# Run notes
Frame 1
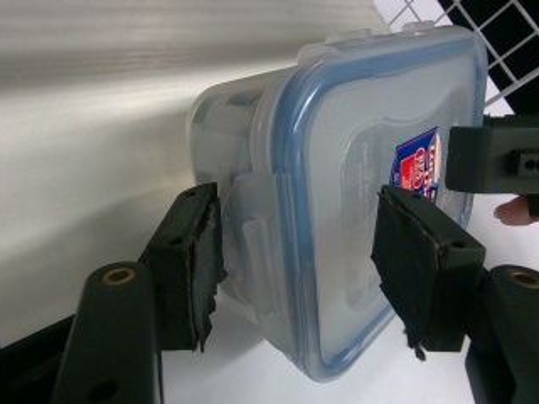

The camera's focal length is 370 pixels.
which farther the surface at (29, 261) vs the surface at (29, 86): the surface at (29, 86)
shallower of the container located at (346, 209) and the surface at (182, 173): the container located at (346, 209)
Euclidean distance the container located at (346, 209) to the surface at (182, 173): 0.075 m
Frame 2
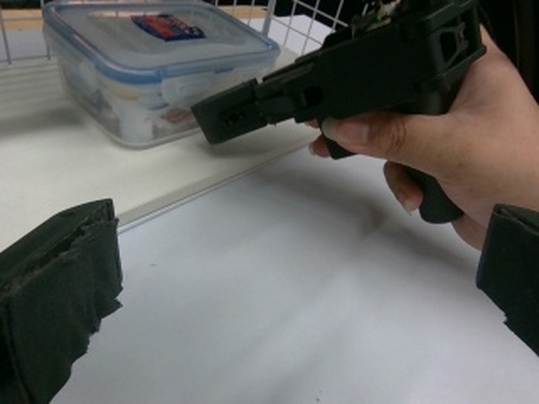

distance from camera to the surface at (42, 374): 0.062 m
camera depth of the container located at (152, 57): 0.189 m
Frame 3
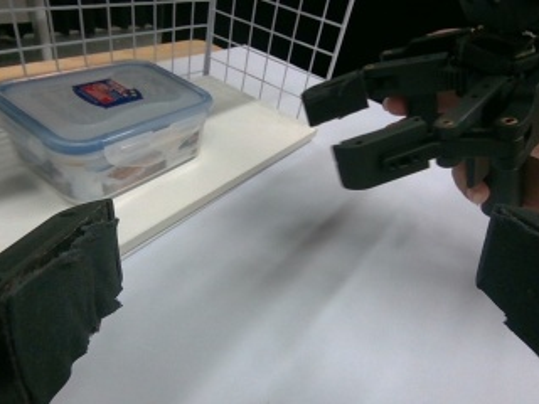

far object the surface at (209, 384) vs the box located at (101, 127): the box located at (101, 127)
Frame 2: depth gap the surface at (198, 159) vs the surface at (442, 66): 0.080 m
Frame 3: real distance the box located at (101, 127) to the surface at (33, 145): 0.041 m
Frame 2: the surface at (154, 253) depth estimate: 0.179 m
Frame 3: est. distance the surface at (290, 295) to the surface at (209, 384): 0.074 m
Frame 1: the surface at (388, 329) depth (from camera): 0.185 m
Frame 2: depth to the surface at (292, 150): 0.277 m
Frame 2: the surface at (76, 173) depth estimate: 0.186 m
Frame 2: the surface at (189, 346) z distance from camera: 0.151 m
